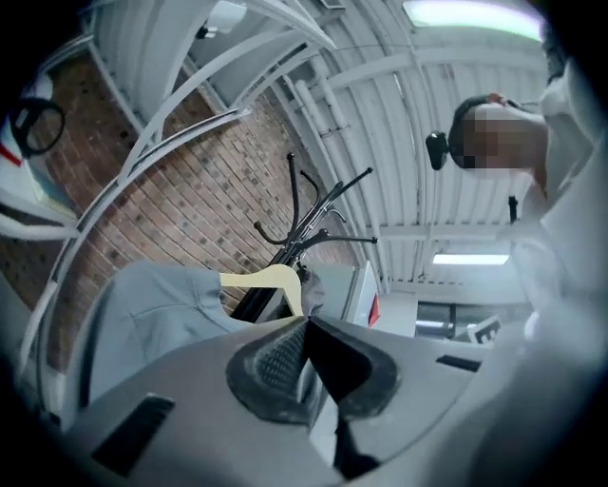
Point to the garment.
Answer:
(152,315)

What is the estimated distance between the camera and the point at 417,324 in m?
2.252

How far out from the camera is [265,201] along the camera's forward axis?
0.934 metres

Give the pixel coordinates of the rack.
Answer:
(309, 224)

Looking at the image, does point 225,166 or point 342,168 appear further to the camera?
point 342,168

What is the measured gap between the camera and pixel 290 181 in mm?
1113

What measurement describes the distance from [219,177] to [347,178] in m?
1.146

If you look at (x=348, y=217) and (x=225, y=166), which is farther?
(x=348, y=217)

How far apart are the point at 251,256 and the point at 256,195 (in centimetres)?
39.5

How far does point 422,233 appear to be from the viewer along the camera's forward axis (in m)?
1.593

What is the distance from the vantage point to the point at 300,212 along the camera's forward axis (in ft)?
4.023

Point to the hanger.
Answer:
[271,281]

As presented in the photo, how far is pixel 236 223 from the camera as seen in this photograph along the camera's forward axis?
0.777 m

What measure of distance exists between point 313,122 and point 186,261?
1357mm

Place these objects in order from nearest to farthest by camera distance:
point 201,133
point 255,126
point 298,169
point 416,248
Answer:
point 201,133, point 255,126, point 298,169, point 416,248

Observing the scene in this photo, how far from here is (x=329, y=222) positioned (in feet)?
5.352

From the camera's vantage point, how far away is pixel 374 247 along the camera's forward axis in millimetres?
2106

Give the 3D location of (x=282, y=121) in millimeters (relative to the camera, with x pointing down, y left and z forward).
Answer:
(-1076, 197, 1013)

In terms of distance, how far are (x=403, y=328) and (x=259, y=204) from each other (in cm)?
312.4

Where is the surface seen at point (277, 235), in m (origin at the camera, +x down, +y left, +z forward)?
(-0.067, 0.200, 1.030)
